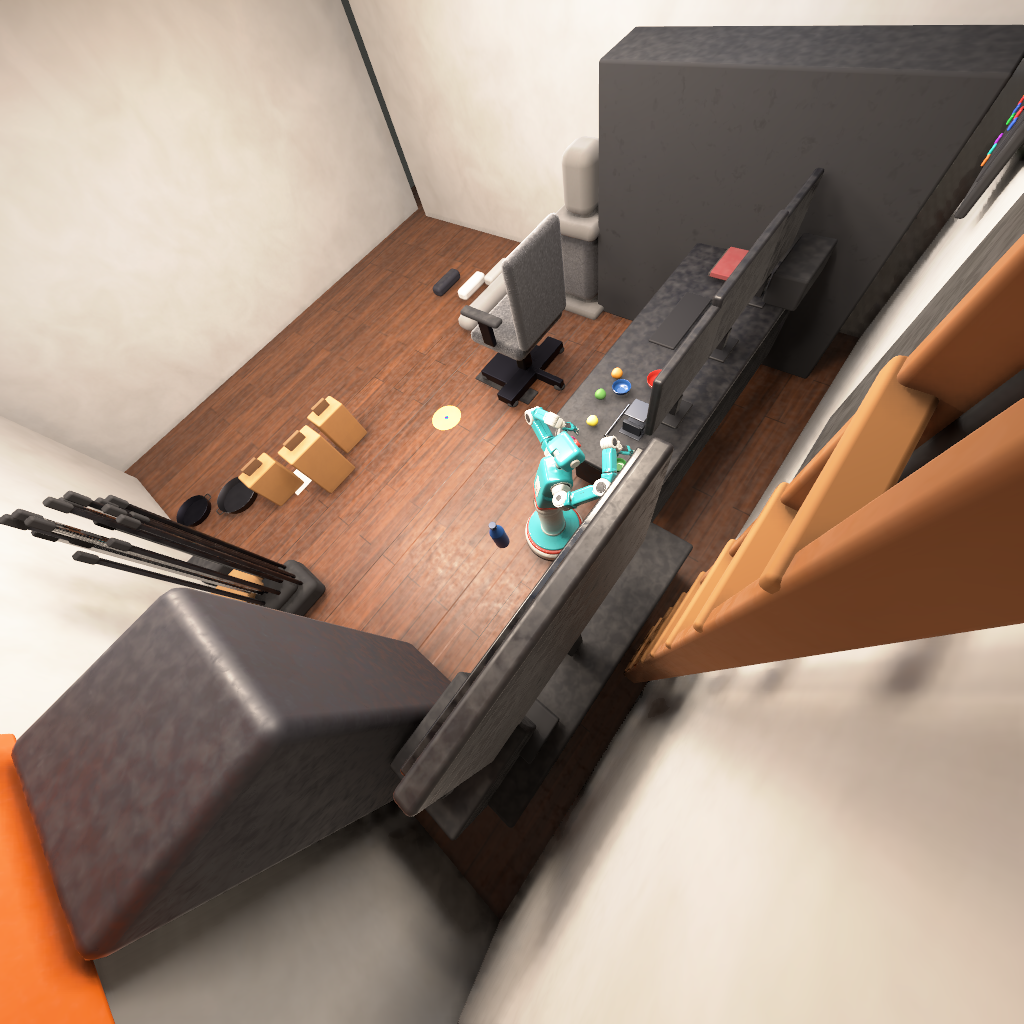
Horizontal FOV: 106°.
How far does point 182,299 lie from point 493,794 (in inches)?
185.31

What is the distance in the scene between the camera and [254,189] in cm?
352.9

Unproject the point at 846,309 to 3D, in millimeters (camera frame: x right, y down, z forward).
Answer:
(1979, -1198, 2277)

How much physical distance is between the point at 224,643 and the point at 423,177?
5.160 metres

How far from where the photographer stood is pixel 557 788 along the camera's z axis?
2.065m

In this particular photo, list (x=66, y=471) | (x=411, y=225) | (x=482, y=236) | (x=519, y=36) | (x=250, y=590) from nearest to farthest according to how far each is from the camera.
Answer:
1. (x=250, y=590)
2. (x=519, y=36)
3. (x=66, y=471)
4. (x=482, y=236)
5. (x=411, y=225)

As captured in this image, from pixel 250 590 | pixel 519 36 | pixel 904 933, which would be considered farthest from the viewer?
pixel 519 36

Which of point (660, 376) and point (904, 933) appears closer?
point (904, 933)

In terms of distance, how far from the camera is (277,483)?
10.186 ft

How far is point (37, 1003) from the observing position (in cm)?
71.7

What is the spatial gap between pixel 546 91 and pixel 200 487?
429.8 cm

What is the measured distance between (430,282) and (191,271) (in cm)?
214.3

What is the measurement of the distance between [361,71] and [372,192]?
35.55 inches

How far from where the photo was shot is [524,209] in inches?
147.72

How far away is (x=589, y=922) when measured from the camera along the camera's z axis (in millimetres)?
699

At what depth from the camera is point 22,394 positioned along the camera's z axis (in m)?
3.071

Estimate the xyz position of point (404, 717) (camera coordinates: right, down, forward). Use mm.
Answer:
(-409, 782, 1465)

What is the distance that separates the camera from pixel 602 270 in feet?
10.210

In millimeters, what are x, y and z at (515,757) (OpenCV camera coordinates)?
(15, 1027, 1610)

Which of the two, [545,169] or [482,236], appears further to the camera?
[482,236]

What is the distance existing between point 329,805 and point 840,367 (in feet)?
12.739

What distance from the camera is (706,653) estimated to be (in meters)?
0.623

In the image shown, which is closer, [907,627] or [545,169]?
[907,627]
